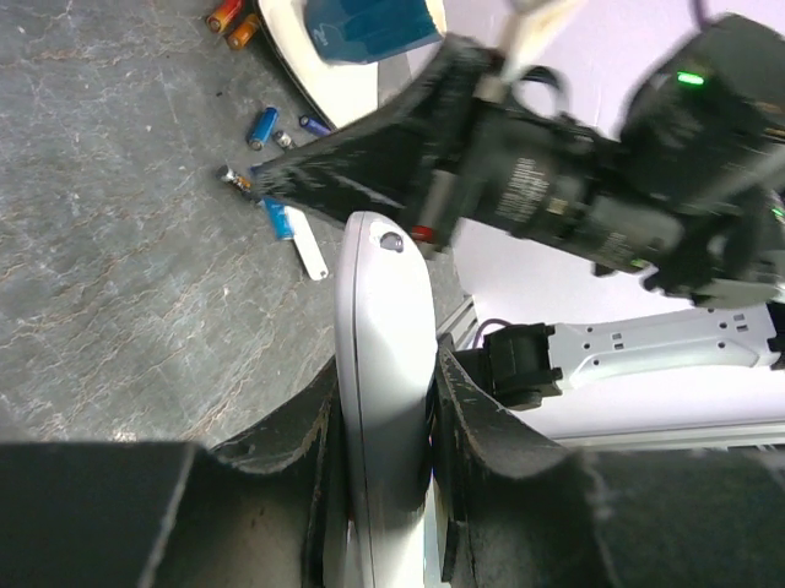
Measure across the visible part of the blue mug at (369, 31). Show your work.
Real span ≈ 12.2 cm
Edge pixels: (308, 31), (444, 31)
Span in the image = 444 − 308 = 136 px
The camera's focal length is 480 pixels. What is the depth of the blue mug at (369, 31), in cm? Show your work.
Distance from the camera = focal length × real span ÷ span in the image = 480 × 12.2 ÷ 136 = 43.1 cm
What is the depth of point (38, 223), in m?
0.191
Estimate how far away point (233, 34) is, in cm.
32.7
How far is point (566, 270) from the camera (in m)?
0.797
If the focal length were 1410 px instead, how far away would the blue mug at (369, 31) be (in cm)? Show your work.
Distance from the camera = focal length × real span ÷ span in the image = 1410 × 12.2 ÷ 136 = 126.5 cm
